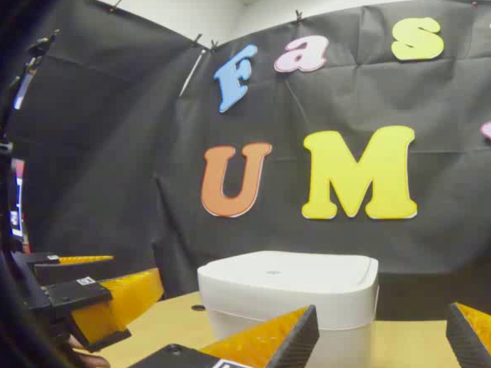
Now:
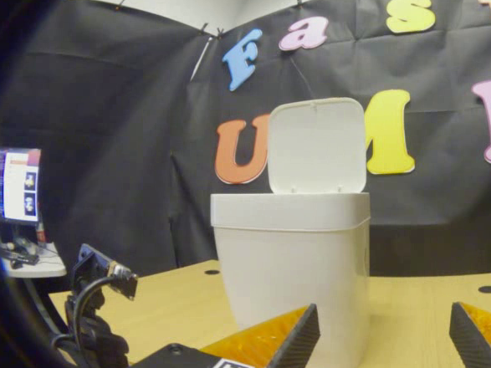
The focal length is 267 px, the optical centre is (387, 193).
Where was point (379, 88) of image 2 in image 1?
[381, 122]
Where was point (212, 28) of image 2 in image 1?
[205, 39]
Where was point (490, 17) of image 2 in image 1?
out of view
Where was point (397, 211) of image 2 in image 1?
[398, 259]
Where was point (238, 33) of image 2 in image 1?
[233, 47]
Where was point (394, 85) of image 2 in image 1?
[397, 120]
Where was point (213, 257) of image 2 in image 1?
[197, 289]
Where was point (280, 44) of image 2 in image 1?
[276, 65]
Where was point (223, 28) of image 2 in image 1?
[218, 40]
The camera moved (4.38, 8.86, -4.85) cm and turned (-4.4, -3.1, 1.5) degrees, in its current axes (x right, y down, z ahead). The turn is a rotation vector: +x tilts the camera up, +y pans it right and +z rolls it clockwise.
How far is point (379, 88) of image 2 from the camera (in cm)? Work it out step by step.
In image 1: (381, 122)
Lens distortion: too large to triangulate
Depth by eye ≈ 83.9 cm
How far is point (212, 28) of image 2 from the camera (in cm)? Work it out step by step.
In image 1: (205, 39)
Lens distortion: too large to triangulate
Depth by eye ≈ 111.0 cm
